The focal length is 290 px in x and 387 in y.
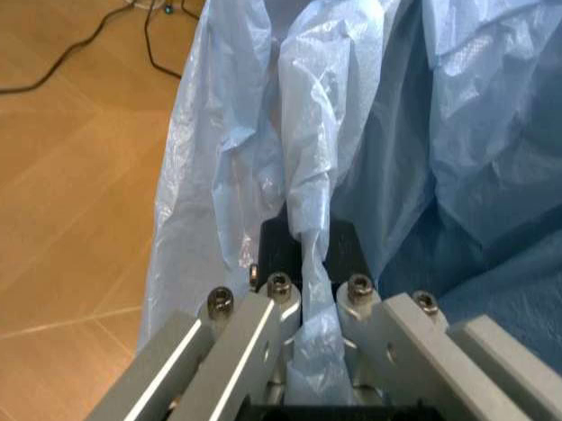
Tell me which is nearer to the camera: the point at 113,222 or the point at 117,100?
the point at 113,222

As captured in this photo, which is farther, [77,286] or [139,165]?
[139,165]

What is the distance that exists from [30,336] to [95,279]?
10.8cm

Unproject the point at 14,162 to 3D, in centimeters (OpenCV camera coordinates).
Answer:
(-54.3, -7.4, 58.8)

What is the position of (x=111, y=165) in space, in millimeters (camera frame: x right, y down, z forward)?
(-375, -75, 640)

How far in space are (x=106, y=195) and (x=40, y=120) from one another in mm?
219

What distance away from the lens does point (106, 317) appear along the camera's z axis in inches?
19.89

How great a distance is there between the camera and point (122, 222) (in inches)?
23.22

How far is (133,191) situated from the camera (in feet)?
2.06

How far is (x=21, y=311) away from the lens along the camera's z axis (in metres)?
0.48

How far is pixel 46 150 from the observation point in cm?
61.6

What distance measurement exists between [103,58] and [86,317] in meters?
0.54

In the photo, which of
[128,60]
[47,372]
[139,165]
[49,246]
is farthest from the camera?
[128,60]

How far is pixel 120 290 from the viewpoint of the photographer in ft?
1.74

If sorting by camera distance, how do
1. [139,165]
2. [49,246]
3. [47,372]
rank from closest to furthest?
[47,372] < [49,246] < [139,165]

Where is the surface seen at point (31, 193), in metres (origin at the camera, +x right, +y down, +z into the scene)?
(-0.492, -0.025, 0.568)

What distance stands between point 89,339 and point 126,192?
0.770ft

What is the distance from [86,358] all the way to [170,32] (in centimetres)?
72.6

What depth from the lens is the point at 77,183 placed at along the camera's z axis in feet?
1.98

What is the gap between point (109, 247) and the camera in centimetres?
56.1

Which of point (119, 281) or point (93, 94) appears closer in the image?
point (119, 281)

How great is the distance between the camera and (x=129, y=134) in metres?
0.69

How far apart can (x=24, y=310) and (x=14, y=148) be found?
0.28 meters
